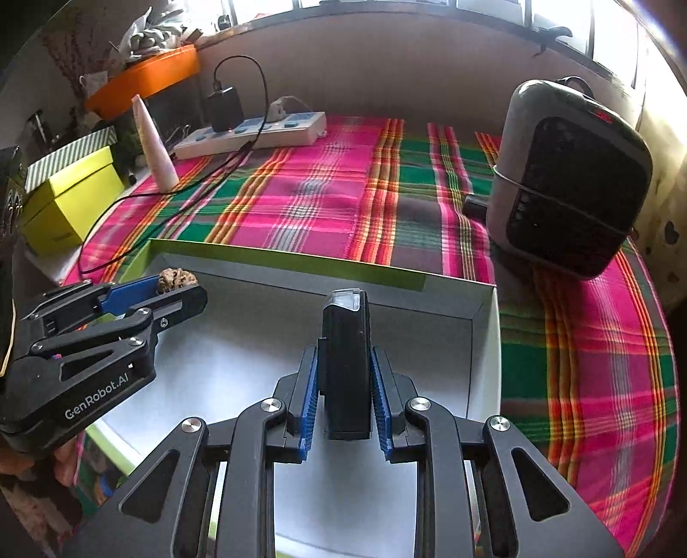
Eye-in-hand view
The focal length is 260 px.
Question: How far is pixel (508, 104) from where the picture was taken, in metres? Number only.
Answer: 0.306

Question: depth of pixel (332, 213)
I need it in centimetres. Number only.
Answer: 21.4

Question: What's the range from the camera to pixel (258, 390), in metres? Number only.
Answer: 0.133

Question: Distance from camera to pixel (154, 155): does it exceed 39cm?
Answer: no

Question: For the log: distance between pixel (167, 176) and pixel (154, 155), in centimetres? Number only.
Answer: 3.8

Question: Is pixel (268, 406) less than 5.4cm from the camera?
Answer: no

